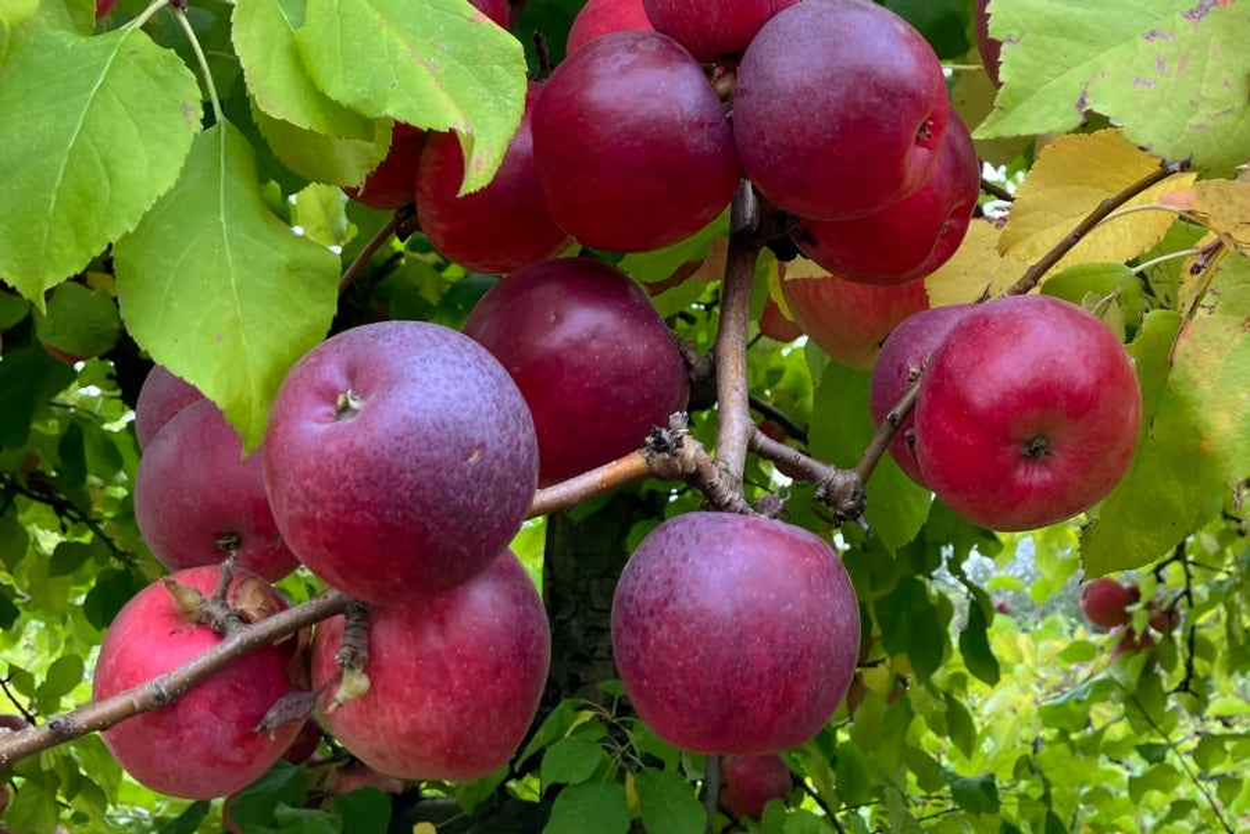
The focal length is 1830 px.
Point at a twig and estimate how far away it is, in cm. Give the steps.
Position in the image: (1089, 225)
Edges: (984, 298), (1186, 164)
Apparent size = sqrt((1186 - 984)^2 + (298 - 164)^2) = 242 px
Physical size ≈ 7.6 cm
Depth = focal length * physical size / apparent size = 1830 * 7.6 / 242 = 57.5 cm
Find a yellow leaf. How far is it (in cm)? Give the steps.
Position in the image: (1082, 193)
Edges: (1003, 228), (1196, 174)
Apparent size = sqrt((1196 - 1003)^2 + (228 - 174)^2) = 200 px
Physical size ≈ 6.4 cm
Depth = focal length * physical size / apparent size = 1830 * 6.4 / 200 = 58.6 cm
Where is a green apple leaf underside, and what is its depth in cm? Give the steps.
Position in the image: (225, 284)
Edges: (197, 139), (259, 442)
Apparent size = sqrt((259 - 197)^2 + (442 - 139)^2) = 309 px
Physical size ≈ 8.3 cm
Depth = focal length * physical size / apparent size = 1830 * 8.3 / 309 = 49.2 cm
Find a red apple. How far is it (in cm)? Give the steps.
Position in the image: (399, 460)
Edges: (357, 597), (438, 327)
Apparent size = sqrt((438 - 357)^2 + (597 - 327)^2) = 282 px
Physical size ≈ 7.0 cm
Depth = focal length * physical size / apparent size = 1830 * 7.0 / 282 = 45.4 cm
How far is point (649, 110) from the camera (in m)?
0.526
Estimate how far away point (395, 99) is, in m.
0.484
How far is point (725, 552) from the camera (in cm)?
48.5
